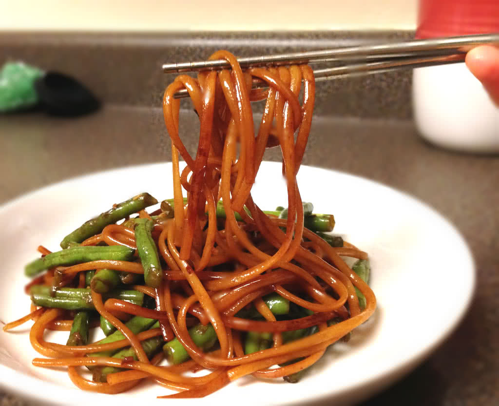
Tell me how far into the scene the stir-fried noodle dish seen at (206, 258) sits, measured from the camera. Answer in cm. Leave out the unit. 33.2
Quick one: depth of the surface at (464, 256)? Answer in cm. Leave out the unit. 33.6
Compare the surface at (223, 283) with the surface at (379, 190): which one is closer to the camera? surface at (223, 283)
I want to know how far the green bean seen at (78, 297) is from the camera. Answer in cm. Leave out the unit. 34.5
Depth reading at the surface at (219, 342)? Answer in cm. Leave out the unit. 32.6
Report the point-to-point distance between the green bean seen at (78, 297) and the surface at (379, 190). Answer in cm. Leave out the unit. 17.6
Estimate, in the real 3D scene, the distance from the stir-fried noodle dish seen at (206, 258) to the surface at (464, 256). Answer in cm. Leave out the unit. 11.8
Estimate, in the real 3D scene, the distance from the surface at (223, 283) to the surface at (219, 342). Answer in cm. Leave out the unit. 2.6
